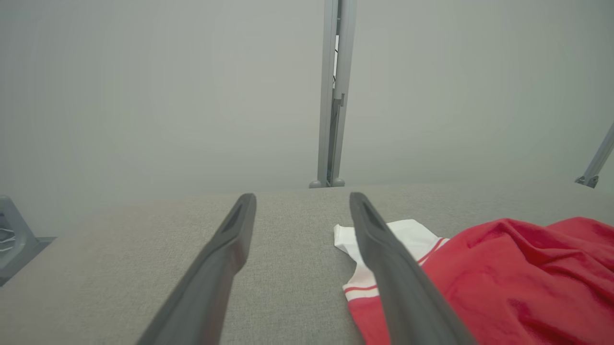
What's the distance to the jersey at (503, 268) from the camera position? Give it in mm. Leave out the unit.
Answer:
211
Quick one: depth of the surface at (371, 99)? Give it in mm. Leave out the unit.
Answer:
664
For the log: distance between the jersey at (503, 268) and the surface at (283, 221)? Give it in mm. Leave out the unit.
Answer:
261
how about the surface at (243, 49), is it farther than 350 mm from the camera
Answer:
Yes.
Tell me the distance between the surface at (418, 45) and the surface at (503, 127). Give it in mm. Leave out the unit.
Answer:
407
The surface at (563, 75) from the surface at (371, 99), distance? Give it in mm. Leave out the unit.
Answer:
599
